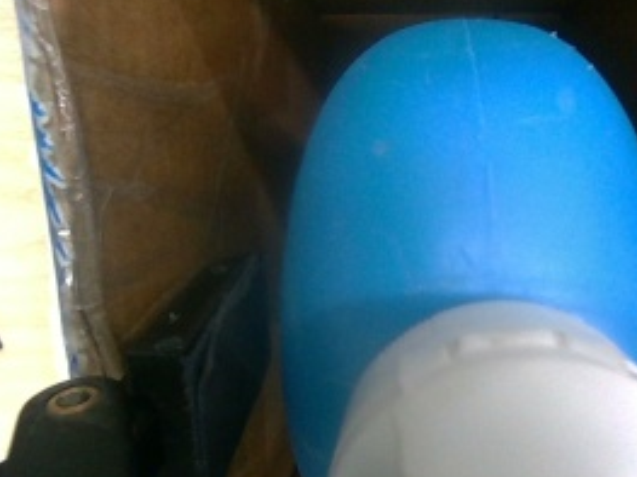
(1) Report the depth value at the spot at pixel (279, 71). Report lengths in m. Round it.
Solution: 0.15
(2) Report the depth value at the spot at pixel (240, 233). Report lengths in m. Round it.
Solution: 0.11
(3) Report the depth value at the spot at pixel (335, 6). Report lengths in m. Round it.
Solution: 0.18
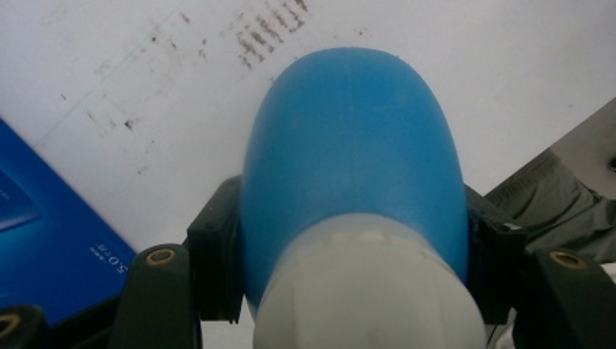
(4) Report the depth value at the spot at pixel (227, 77). Report lengths in m. Round it.
Solution: 0.27
(5) Report the depth value at the blue bottle seen at (352, 146). Report lengths in m. Round it.
Solution: 0.08
(6) Report the depth value at the spot at pixel (493, 66). Report lengths in m. Round it.
Solution: 0.27
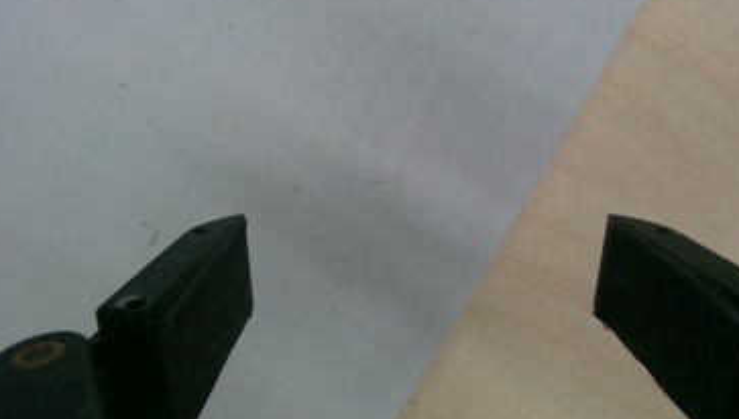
(7) Report the depth value at the wooden table seen at (666, 123). Report lengths in m. Round it.
Solution: 0.16
(8) Report the depth value at the spot at pixel (359, 243). Report lengths in m. Round it.
Solution: 0.15
(9) Report the depth value at the spot at pixel (609, 393). Report lengths in m. Round it.
Solution: 0.16
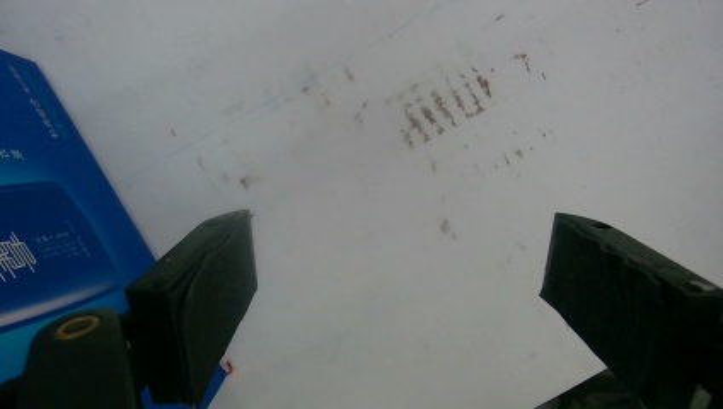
(10) Report the depth value at the spot at pixel (508, 254). Report lengths in m. Round it.
Solution: 0.27
(11) Report the depth value at the blue box seen at (53, 224). Report lengths in m. Round it.
Solution: 0.19
(12) Report the depth value at the spot at pixel (23, 19). Report lengths in m. Round it.
Solution: 0.24
